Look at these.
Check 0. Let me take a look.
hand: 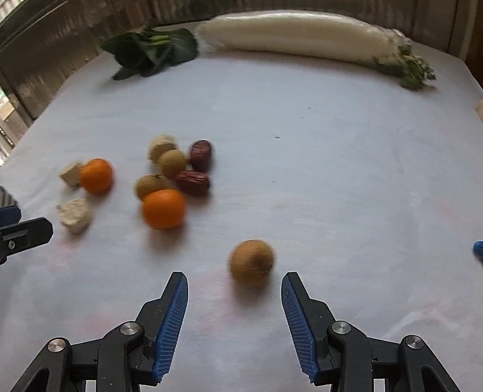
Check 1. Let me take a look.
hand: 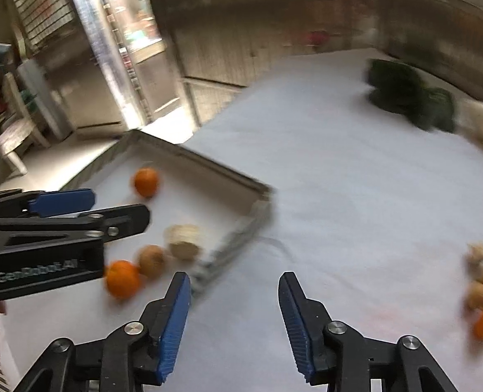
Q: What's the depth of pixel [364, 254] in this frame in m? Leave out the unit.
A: 0.196
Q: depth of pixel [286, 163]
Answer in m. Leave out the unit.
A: 0.280
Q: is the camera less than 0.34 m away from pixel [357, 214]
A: yep
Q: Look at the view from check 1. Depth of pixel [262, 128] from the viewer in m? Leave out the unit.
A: 0.333
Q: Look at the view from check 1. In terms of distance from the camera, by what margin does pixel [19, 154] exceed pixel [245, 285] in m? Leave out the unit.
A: 1.989
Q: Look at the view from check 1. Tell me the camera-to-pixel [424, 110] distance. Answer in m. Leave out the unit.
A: 0.291
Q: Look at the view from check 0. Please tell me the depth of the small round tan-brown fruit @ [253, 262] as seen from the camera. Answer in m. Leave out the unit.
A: 0.135
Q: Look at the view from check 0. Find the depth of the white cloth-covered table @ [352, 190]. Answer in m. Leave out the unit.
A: 0.180
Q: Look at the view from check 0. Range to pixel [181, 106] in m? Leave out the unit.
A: 0.275
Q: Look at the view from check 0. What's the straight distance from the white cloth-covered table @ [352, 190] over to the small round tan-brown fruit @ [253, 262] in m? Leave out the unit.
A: 0.099
